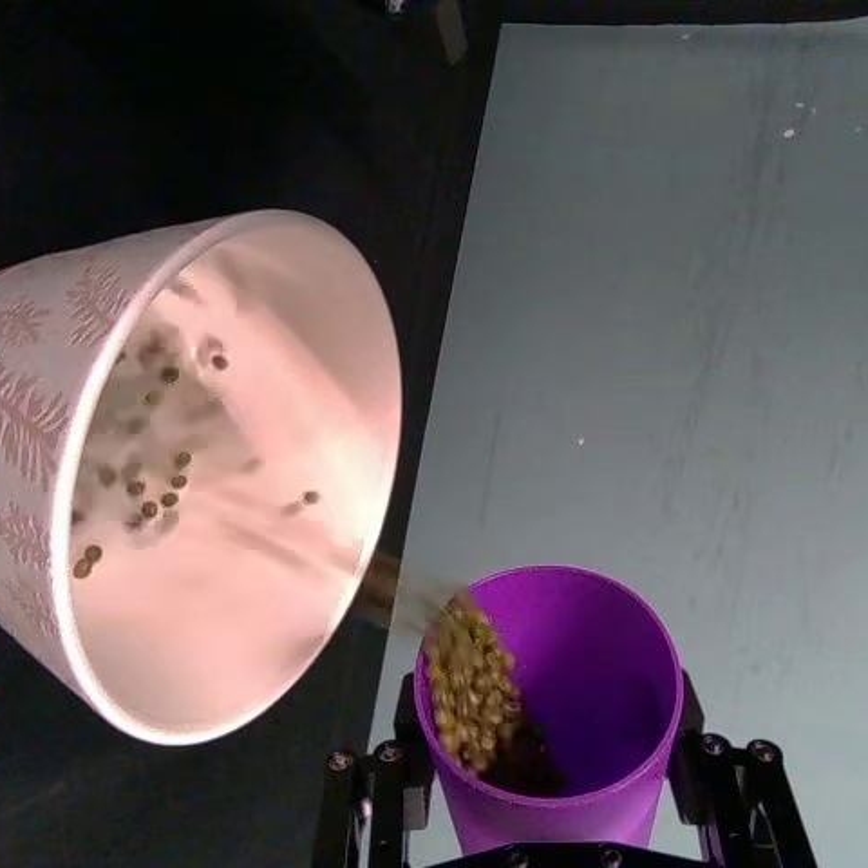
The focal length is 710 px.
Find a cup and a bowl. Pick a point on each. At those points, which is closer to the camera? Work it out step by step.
Cup: pixel (586, 688), depth ≈ 16.6 cm
Bowl: pixel (28, 452), depth ≈ 12.4 cm
Compare the depths: 12.4 < 16.6
Closer: bowl
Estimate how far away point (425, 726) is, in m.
0.141
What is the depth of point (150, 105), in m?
0.214
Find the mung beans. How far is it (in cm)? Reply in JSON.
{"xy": [467, 684], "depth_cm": 15.3}
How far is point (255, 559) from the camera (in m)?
0.232
